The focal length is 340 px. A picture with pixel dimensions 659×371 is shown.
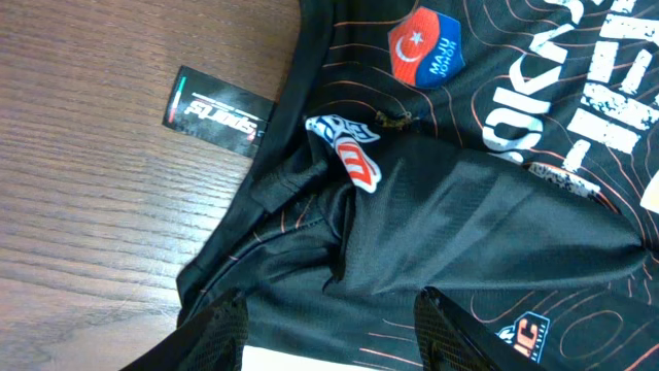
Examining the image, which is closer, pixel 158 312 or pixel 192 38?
pixel 192 38

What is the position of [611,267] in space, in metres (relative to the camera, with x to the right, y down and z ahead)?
(0.148, 0.043, 0.176)

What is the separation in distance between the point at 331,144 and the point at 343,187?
0.020 meters

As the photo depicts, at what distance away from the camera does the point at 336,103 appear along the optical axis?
0.528 feet

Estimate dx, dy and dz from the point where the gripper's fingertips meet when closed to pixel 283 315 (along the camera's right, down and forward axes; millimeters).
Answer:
(-24, 34, 78)

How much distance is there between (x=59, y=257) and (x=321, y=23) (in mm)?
172

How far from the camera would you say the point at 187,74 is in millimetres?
155

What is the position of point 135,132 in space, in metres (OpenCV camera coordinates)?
(-0.093, -0.025, 0.157)

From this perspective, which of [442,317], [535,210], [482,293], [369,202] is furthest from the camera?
[482,293]

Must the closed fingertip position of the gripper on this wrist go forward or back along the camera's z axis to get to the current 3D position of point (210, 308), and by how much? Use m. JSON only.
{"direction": "back", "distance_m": 0.018}

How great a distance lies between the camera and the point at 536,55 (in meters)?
0.170

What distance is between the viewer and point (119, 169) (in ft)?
0.522

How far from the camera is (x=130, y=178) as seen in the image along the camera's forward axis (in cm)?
16.1

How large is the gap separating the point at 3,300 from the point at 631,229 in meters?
0.325

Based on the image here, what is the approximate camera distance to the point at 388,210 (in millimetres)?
146

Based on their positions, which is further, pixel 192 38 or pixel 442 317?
pixel 192 38

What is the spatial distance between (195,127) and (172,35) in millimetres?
42

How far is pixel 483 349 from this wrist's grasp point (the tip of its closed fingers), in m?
0.046

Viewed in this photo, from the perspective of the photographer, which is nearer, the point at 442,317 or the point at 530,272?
the point at 442,317

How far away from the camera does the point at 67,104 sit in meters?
0.150

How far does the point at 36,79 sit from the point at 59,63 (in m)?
0.012

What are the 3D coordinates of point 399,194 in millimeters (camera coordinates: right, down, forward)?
(29, 4, 147)

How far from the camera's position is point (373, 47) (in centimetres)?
16.1

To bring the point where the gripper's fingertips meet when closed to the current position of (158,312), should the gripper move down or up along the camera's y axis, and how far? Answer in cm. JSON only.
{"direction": "down", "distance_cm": 3.3}

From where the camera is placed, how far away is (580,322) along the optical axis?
19.4 cm

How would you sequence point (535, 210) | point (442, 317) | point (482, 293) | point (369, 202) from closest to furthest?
point (442, 317), point (369, 202), point (535, 210), point (482, 293)
